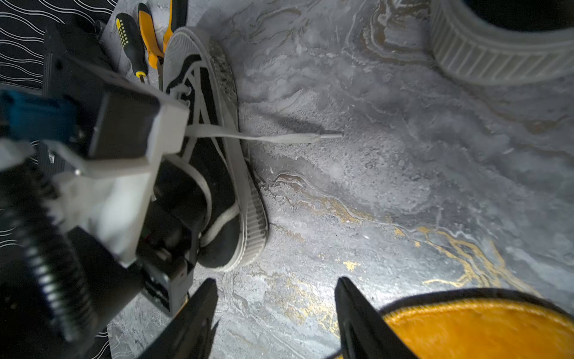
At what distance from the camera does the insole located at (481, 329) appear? Around 12.0 cm
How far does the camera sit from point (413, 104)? Around 13.7 cm
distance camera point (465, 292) Around 12.9 cm
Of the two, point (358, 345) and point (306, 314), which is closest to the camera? Point (358, 345)
